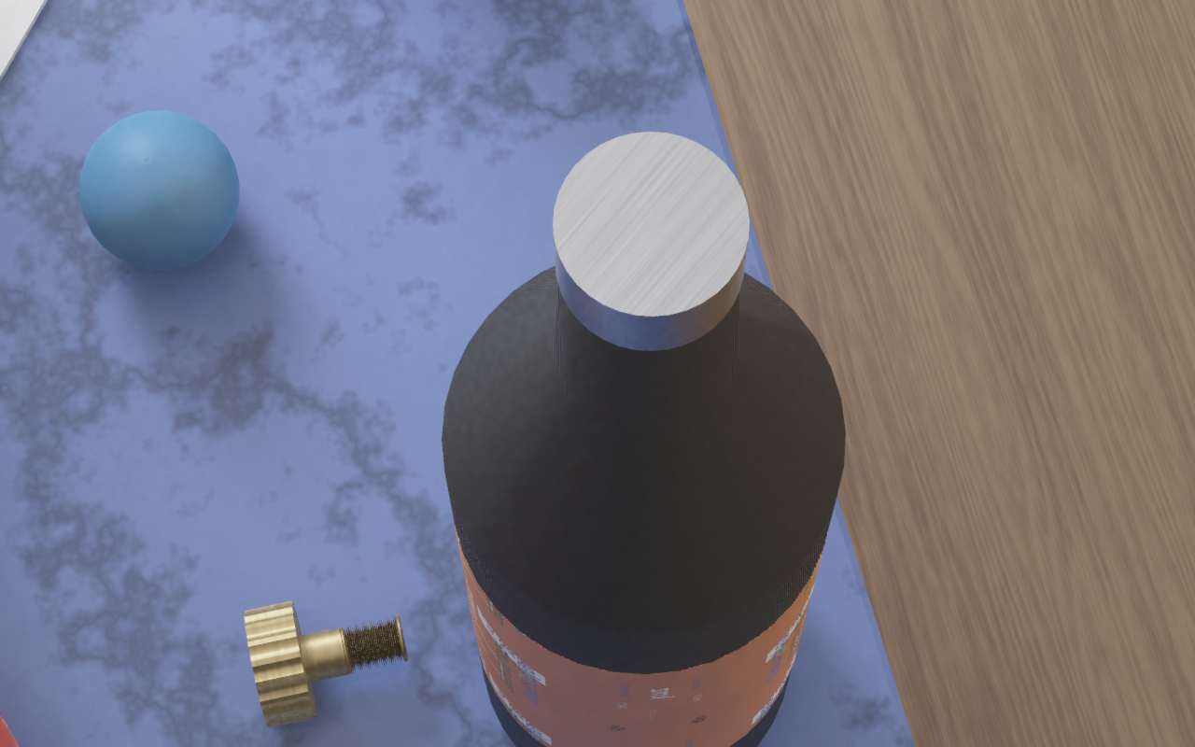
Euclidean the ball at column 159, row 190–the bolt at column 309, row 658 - 12.0 centimeters.
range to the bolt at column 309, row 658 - 73.7 centimeters.
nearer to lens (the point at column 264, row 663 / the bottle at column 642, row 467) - The bottle at column 642, row 467.
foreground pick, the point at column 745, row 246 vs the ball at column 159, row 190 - The point at column 745, row 246.
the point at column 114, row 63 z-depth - 80.5 centimeters.
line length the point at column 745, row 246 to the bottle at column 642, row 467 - 7.4 centimeters.
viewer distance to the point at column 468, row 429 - 56.8 centimeters.
